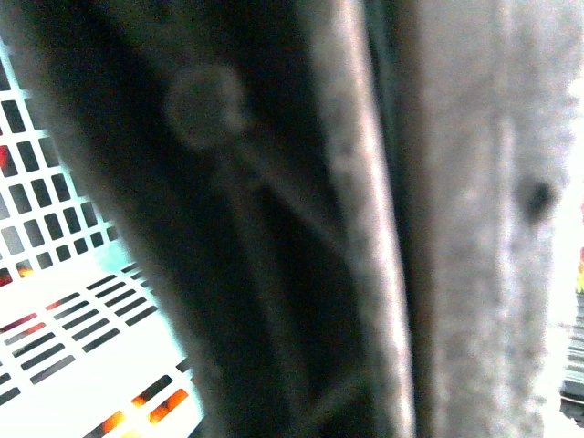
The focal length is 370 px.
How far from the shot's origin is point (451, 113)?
0.063m
